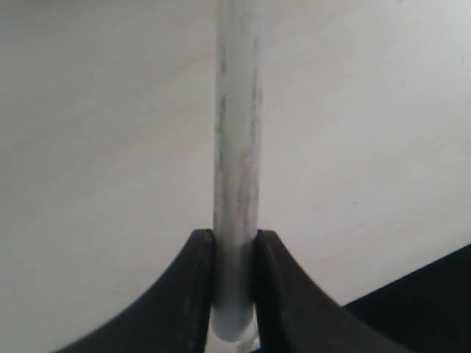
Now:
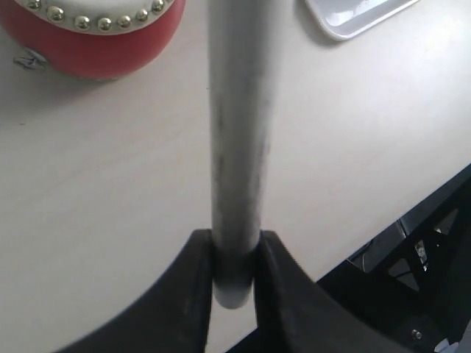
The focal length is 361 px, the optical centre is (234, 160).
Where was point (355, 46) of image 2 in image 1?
out of view
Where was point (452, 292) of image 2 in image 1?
out of view
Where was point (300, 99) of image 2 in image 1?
out of view
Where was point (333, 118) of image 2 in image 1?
out of view
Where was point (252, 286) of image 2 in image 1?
on the gripper
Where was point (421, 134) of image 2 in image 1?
out of view
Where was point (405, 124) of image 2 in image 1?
out of view
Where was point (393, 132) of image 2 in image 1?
out of view
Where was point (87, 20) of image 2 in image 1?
out of view
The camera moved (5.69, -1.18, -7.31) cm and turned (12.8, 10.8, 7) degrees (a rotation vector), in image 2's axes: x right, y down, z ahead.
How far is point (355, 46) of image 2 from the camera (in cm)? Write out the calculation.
Match in image 1: out of view, so can't triangulate
Depth by eye ≈ 41.6 cm
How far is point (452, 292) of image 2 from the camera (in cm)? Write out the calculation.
Match in image 1: out of view, so can't triangulate
Depth by eye ≈ 45.4 cm
